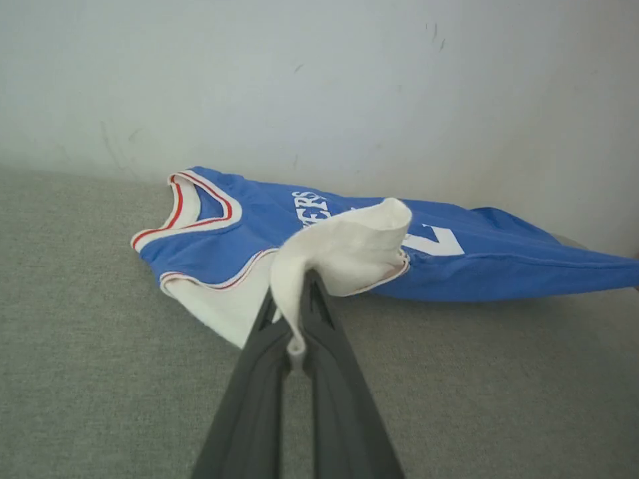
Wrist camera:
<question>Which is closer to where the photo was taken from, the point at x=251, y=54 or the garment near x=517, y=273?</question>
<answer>garment near x=517, y=273</answer>
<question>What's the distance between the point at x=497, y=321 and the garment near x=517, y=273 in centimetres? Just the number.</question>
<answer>6.4</answer>
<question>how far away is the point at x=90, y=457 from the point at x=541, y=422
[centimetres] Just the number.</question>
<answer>29.6</answer>
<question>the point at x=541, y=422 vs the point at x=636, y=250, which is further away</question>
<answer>point at x=636, y=250</answer>
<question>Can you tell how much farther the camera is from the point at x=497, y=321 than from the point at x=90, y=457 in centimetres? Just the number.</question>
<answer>15.4</answer>
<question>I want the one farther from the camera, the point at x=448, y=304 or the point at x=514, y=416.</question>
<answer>point at x=448, y=304</answer>
